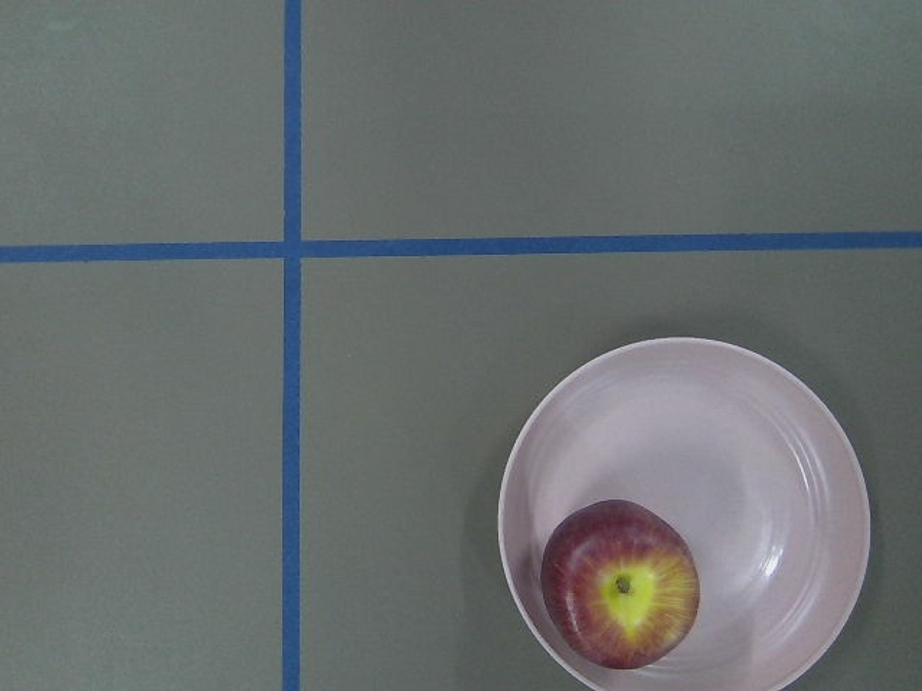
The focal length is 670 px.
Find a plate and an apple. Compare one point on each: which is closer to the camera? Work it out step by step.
Plate: pixel (696, 431), depth ≈ 39.6 cm
Apple: pixel (620, 575), depth ≈ 32.9 cm
Compare the depths: 32.9 < 39.6
Answer: apple
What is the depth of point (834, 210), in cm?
41.4
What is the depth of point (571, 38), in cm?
42.4
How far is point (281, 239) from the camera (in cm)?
41.2
